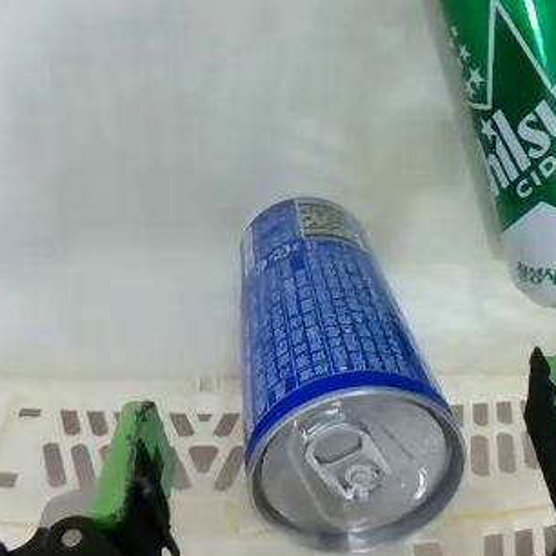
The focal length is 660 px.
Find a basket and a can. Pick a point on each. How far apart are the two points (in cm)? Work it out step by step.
Basket: at (66, 17), depth ≈ 22.4 cm
Can: at (353, 431), depth ≈ 14.4 cm
Offset across the image ≈ 15.9 cm
Depth offset = 22.4 − 14.4 = 8.0 cm
Straight-line distance = √(offset across the image² + depth offset²) = √(15.9² + 8.0²) = 17.8 cm
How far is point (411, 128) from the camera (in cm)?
25.3
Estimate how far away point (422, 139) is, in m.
0.26
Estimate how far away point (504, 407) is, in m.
0.28
